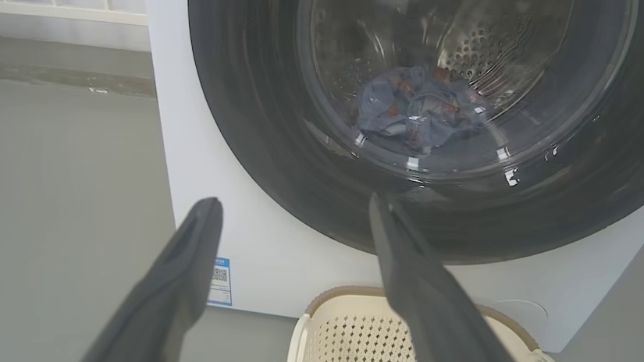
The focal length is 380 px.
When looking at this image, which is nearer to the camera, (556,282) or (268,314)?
(556,282)

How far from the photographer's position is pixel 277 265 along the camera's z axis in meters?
0.548

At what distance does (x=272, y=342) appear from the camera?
595 millimetres

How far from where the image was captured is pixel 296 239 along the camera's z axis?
0.515 metres

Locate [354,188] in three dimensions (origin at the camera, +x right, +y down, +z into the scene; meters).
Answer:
(0.036, 0.008, 0.423)

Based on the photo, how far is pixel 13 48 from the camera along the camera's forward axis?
1200 millimetres

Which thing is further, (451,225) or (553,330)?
(553,330)

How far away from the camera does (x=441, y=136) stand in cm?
46.8

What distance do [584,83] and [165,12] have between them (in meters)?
0.419

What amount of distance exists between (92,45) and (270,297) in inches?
45.68

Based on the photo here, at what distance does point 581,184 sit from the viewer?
1.247ft

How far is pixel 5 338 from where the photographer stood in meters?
0.544

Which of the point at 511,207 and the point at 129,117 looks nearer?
the point at 511,207

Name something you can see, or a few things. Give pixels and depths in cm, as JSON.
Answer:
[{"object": "clothes", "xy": [411, 111], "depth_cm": 46.6}, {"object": "door", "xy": [244, 59], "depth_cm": 36.1}]

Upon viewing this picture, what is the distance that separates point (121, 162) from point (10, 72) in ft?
2.143

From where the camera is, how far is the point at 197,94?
412mm

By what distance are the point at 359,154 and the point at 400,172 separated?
0.051 meters

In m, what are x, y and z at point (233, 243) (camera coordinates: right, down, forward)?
(-0.124, 0.087, 0.532)
